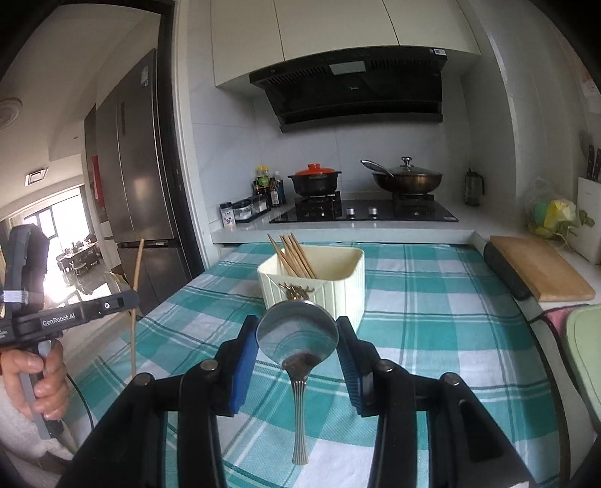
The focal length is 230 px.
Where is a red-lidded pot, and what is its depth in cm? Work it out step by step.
Location: (316, 180)
Edges: (292, 181), (337, 177)
Size in the image = √((337 - 292)² + (181 - 177)²) = 45 px
Actual size ≈ 20.5 cm
Distance from the camera = focal length · actual size / size in the image = 230 · 20.5 / 45 = 104.8 cm
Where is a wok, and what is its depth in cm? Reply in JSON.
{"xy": [408, 178], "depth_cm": 76.7}
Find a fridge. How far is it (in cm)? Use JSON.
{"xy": [147, 169], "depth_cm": 89.6}
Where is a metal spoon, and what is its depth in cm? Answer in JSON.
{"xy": [297, 334], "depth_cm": 12.1}
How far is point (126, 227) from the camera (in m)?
1.162
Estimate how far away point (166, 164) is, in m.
0.824
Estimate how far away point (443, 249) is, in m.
0.611
